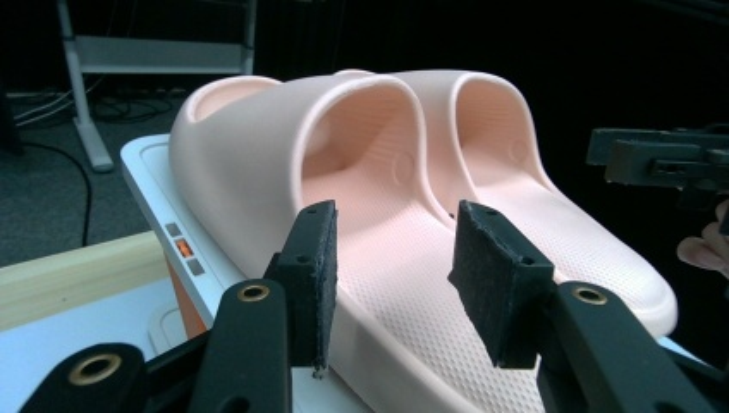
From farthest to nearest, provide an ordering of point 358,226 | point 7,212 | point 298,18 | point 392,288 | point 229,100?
point 298,18 → point 7,212 → point 229,100 → point 358,226 → point 392,288

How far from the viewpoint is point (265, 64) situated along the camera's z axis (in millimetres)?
2136

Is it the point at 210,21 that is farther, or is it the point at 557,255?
the point at 210,21

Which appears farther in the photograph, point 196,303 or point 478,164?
point 478,164

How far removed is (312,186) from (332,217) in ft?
0.376

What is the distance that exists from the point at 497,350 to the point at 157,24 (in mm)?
2078

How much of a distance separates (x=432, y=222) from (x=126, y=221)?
54.77 inches

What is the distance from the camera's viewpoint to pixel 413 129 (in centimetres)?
18.1

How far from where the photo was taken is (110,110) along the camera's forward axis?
176.5 centimetres

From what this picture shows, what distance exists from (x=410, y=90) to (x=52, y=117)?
6.676 ft

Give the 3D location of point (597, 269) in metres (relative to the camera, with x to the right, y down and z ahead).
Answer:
(0.109, 0.029, 0.174)

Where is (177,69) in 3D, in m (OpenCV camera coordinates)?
(-0.881, -0.648, 1.753)

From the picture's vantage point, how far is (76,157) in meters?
1.462

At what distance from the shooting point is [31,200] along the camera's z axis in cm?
124.1

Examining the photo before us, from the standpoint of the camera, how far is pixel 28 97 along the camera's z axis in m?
1.643

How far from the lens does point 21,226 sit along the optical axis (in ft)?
3.796

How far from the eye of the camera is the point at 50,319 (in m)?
0.295

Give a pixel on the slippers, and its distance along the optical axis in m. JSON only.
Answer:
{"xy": [581, 234], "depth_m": 0.197}
